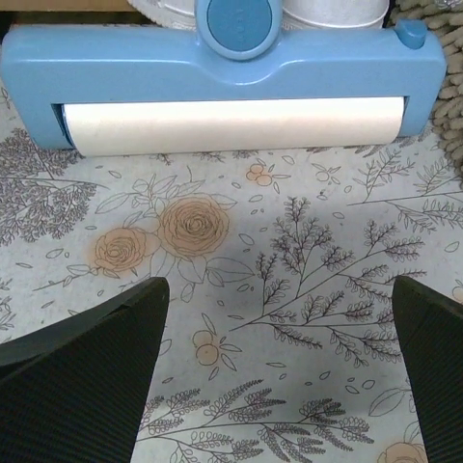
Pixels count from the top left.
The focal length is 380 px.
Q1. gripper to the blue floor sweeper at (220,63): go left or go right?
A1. left

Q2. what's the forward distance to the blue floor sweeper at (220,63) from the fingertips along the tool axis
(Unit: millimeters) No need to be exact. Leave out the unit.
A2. 103

